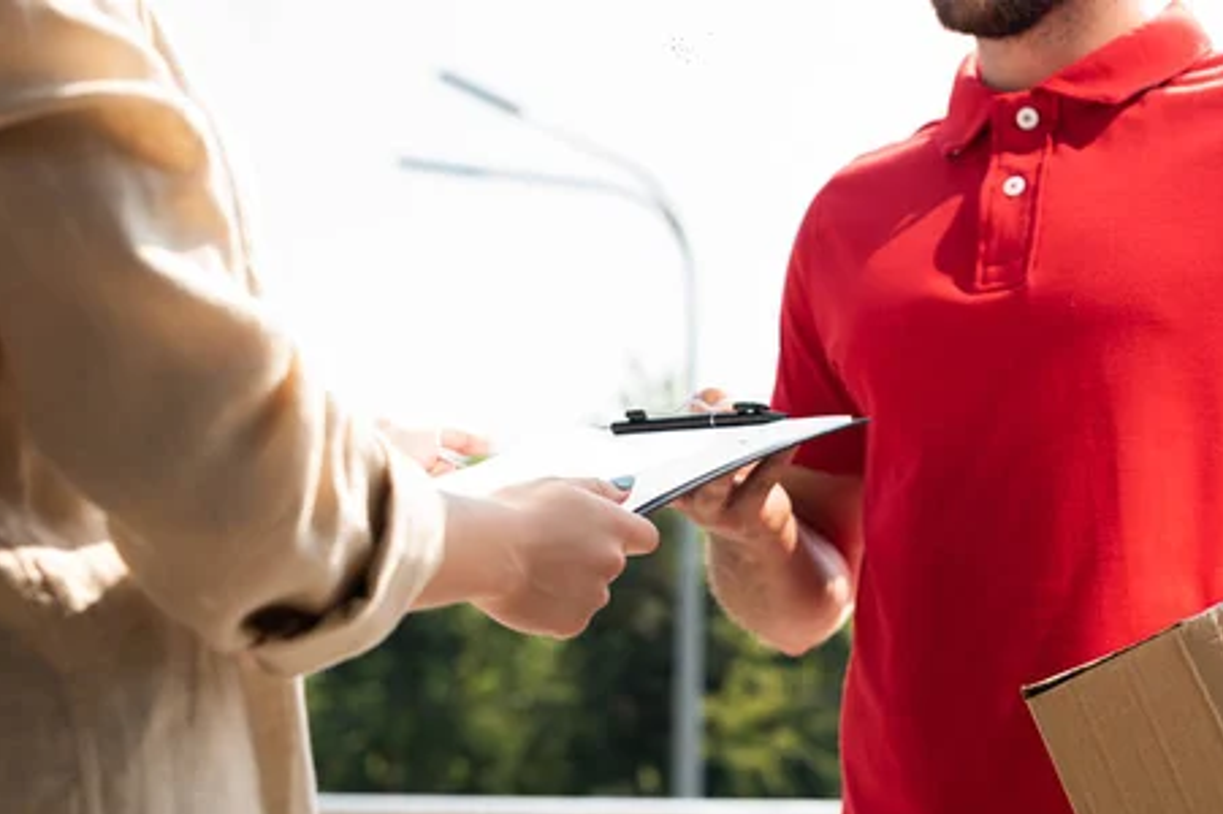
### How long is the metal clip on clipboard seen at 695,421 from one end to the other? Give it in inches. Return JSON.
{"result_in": 5.0}

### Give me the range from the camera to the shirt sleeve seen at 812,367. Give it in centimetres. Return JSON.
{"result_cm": 260.9}

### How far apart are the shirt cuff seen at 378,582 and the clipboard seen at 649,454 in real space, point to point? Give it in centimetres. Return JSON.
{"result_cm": 42.7}

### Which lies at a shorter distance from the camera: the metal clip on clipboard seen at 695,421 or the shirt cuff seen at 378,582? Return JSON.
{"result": "shirt cuff"}

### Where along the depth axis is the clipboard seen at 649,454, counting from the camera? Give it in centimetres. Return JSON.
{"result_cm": 210.4}

